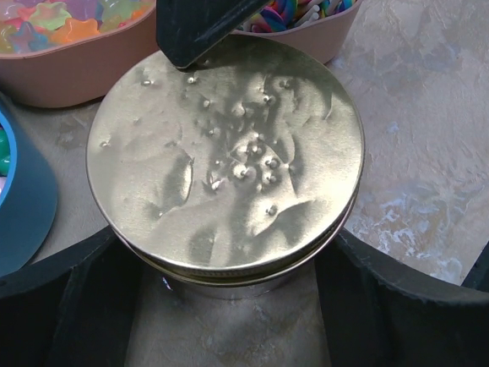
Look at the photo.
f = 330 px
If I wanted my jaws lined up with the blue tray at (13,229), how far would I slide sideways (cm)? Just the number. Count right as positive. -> -7.5
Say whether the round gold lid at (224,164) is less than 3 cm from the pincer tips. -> no
